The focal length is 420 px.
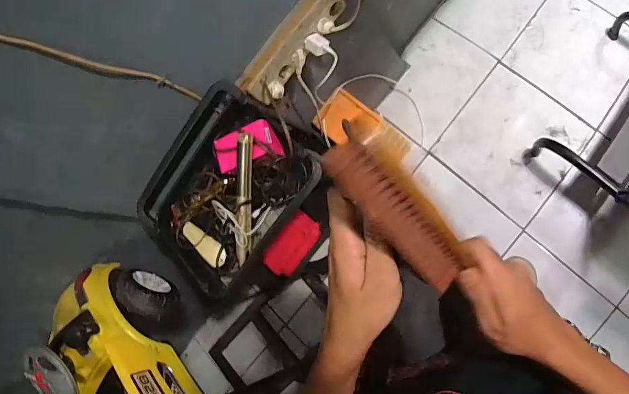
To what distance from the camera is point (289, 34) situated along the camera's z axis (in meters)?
0.855

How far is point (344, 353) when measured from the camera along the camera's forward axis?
12.15 inches

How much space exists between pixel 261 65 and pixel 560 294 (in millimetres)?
1047

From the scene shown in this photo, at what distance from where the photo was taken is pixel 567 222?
3.596ft

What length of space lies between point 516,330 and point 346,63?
962 millimetres

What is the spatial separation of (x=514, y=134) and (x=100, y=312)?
1.237m

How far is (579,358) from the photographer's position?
0.965 ft

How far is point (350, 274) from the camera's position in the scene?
295 millimetres

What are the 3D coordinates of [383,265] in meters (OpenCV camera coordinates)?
(0.047, 0.048, 0.290)

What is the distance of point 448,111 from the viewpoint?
1291 mm

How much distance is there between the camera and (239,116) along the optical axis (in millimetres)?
905

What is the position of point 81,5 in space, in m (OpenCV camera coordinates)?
(-0.541, -0.398, 0.769)

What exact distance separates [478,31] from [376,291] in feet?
4.208

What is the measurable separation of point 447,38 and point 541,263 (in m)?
0.818

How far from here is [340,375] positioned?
12.50 inches

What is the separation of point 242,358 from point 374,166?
4.908 ft

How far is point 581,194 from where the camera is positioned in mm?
1082

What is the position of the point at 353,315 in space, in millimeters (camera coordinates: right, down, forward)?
(27, 86, 298)
